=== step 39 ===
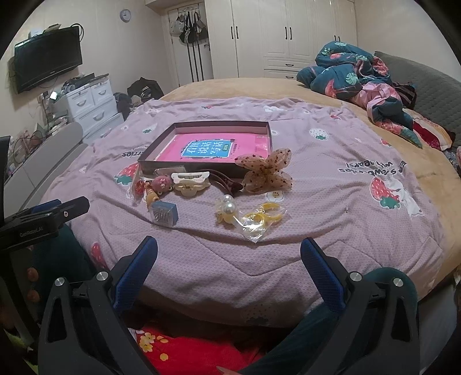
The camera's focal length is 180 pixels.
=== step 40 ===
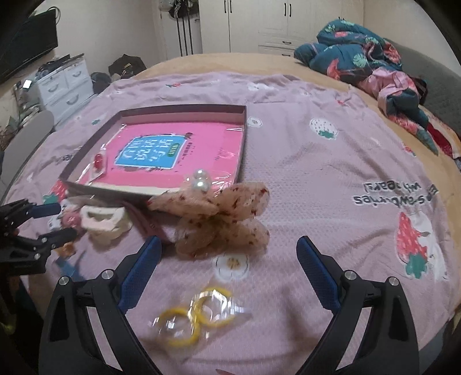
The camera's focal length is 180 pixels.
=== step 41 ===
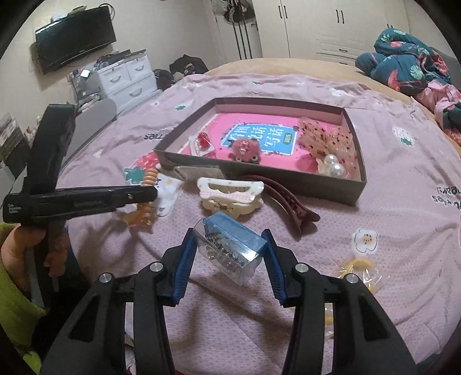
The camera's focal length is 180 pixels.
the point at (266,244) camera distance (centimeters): 10.1
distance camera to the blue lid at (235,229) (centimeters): 10.5
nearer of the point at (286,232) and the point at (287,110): point at (286,232)
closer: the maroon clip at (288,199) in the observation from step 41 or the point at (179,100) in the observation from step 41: maroon clip at (288,199) in the observation from step 41
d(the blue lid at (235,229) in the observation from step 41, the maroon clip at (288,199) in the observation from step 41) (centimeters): 8.9
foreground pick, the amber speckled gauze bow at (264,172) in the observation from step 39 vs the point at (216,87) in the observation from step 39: amber speckled gauze bow at (264,172) in the observation from step 39
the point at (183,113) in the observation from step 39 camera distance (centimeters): 68.9
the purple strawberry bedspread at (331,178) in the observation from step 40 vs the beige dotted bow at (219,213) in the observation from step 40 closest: beige dotted bow
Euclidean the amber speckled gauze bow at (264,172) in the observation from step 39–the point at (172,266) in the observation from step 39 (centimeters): 22.3
